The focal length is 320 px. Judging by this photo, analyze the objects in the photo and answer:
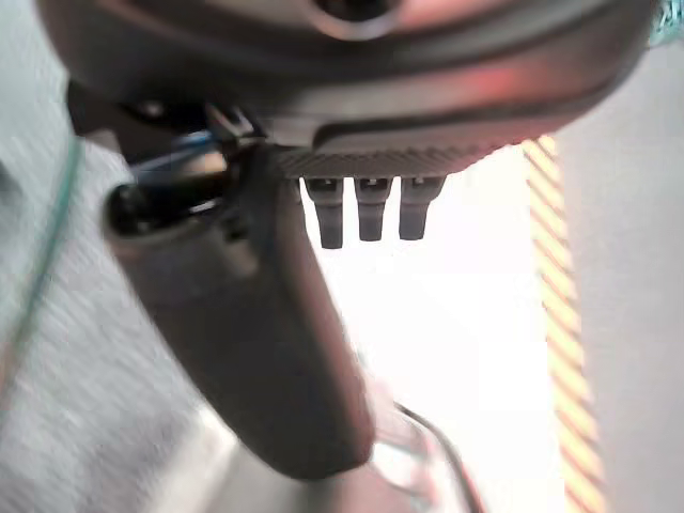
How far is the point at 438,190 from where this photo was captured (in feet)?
0.416

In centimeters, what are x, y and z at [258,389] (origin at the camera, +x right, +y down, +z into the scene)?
(-1.8, 2.7, 7.0)

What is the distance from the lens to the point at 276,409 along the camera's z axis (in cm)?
7.6

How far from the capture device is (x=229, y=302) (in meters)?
0.055

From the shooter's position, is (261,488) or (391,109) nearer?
(391,109)

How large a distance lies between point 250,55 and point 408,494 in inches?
6.49

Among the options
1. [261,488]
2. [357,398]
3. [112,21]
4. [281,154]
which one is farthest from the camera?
[261,488]

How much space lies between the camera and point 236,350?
6.1 cm

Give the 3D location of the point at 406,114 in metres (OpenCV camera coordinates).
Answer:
(0.010, -0.022, 0.048)

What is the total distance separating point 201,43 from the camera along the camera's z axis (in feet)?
0.133

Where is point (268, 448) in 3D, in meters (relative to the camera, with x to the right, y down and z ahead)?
(-0.019, 0.048, 0.084)

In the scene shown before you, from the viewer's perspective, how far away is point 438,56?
4.2 cm

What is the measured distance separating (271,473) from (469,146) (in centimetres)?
14.2

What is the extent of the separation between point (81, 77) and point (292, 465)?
99 mm

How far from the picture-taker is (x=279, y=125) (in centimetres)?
5.0

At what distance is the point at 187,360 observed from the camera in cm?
6.0

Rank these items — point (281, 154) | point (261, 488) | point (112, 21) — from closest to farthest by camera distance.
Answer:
point (112, 21) → point (281, 154) → point (261, 488)

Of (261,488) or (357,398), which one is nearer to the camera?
(357,398)

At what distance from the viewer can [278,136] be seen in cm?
5.3

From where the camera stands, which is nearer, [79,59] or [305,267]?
[79,59]

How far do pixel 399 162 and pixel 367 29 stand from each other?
2.8 centimetres

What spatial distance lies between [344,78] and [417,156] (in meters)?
0.023
